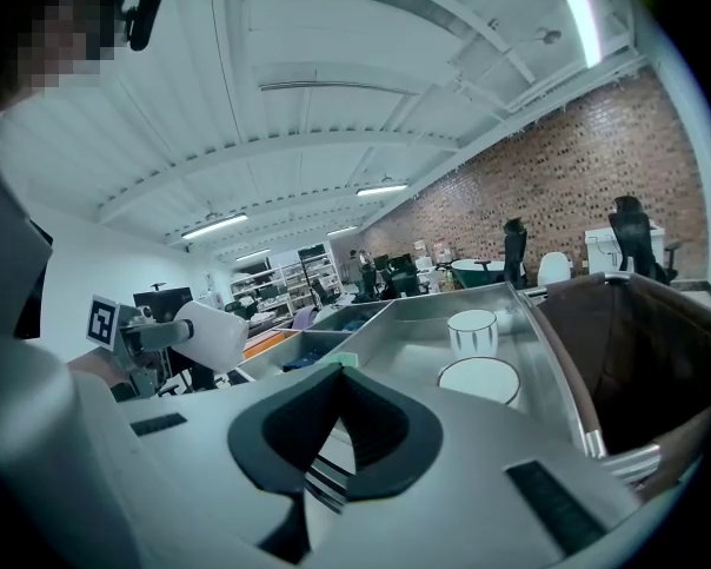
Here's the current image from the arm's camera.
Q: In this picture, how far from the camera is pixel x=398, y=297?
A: Close to 8.3 ft.
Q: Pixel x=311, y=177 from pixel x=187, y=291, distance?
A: My estimate is 9.2 ft.
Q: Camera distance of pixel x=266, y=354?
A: Estimated at 1.4 ft.
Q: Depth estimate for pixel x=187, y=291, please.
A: The depth is 7.0 ft.
